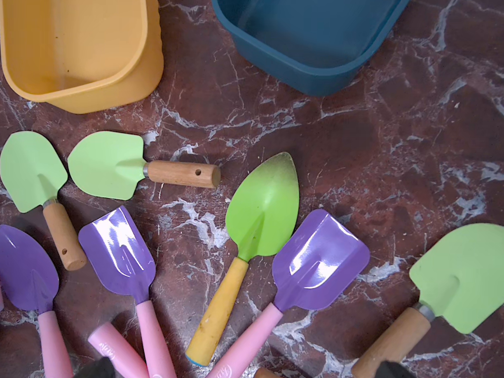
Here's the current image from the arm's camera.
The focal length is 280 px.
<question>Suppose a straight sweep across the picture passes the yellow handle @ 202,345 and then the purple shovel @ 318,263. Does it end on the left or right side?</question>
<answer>Right.</answer>
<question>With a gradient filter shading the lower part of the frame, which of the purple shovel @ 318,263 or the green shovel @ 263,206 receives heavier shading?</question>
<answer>The purple shovel.</answer>
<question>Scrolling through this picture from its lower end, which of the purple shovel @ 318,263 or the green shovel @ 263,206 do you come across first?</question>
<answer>The purple shovel.</answer>
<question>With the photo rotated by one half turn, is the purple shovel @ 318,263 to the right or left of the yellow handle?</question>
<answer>Left.</answer>
